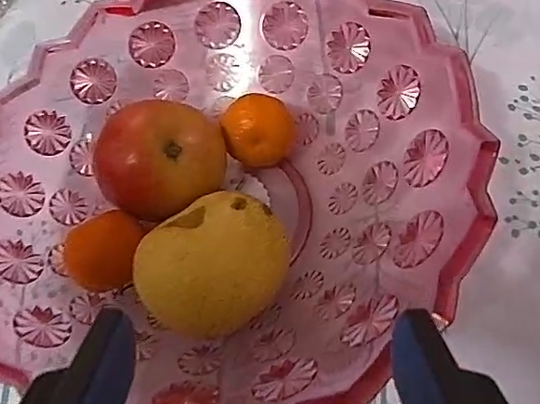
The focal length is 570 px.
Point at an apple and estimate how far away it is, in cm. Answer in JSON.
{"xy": [159, 155], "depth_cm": 28.2}
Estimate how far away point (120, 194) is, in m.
0.28
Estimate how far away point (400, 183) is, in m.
0.27
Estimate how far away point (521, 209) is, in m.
0.28
